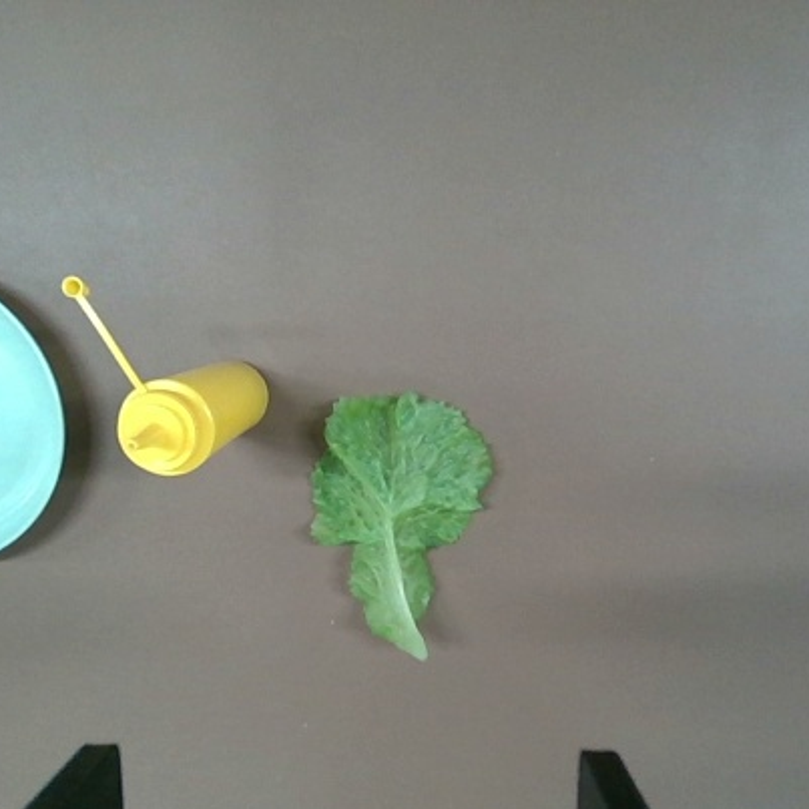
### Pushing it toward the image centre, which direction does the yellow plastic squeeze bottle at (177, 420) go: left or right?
Right.

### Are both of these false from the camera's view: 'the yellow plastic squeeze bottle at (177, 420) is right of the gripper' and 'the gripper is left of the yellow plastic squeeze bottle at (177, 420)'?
Yes.

